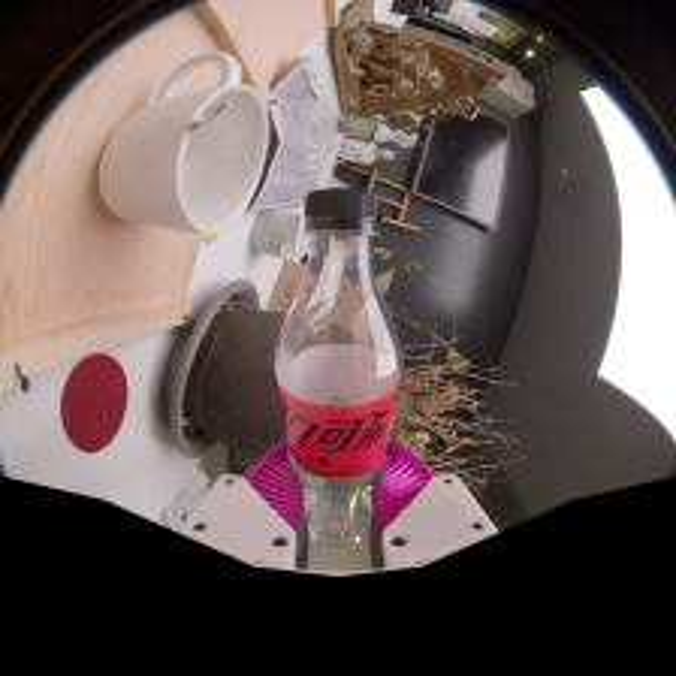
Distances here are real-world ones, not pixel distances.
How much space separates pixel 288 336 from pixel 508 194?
3021 millimetres

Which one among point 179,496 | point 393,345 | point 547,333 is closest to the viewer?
point 393,345

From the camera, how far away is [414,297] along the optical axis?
2.364 metres

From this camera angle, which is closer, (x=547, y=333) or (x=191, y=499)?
(x=191, y=499)

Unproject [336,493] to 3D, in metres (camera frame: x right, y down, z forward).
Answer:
(-0.001, 0.073, 0.107)

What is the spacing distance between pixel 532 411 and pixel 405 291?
1598 millimetres

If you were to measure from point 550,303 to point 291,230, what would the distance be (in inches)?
95.30

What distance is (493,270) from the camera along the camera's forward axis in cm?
225.2

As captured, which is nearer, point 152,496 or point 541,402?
point 152,496

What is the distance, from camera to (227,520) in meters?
0.065

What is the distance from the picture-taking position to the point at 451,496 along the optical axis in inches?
3.07

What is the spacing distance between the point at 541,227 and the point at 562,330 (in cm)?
127.4

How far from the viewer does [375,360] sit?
0.086 m

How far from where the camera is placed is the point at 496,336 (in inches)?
95.70

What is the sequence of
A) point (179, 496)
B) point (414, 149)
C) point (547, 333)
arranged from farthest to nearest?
1. point (414, 149)
2. point (547, 333)
3. point (179, 496)

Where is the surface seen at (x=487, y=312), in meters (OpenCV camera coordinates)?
(1.496, -0.245, 2.369)

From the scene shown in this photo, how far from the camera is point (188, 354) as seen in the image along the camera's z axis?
23.0cm

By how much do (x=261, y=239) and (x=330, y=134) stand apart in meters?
0.412

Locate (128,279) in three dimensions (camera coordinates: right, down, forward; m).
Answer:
(-0.166, -0.045, 0.152)

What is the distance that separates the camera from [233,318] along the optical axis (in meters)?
0.315

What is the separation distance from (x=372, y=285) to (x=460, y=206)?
99.49 inches

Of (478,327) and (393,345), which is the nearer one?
(393,345)

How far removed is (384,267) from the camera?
7.536 feet
